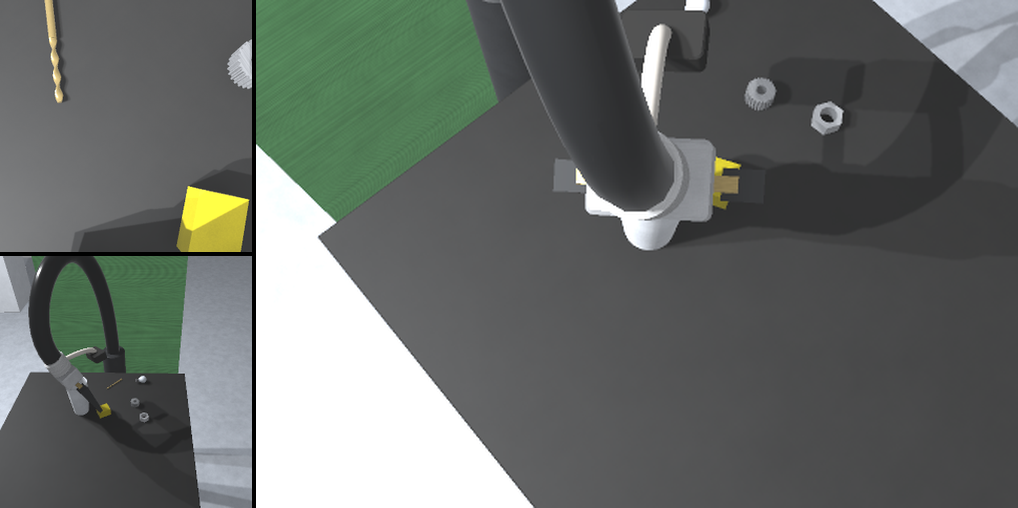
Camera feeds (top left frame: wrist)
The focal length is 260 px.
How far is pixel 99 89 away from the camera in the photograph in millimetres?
166

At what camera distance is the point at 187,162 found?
16.2 cm

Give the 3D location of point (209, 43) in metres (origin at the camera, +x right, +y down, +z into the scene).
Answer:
(0.057, -0.056, 0.175)

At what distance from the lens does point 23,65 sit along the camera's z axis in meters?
0.17

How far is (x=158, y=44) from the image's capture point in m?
0.17

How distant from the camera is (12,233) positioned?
0.15 metres

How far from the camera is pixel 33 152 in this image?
6.23 inches

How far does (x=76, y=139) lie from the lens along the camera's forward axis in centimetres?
16.1

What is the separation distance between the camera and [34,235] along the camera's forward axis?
5.97 inches

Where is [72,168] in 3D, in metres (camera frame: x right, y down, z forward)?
(-0.030, 0.025, 0.158)

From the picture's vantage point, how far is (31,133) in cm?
16.0
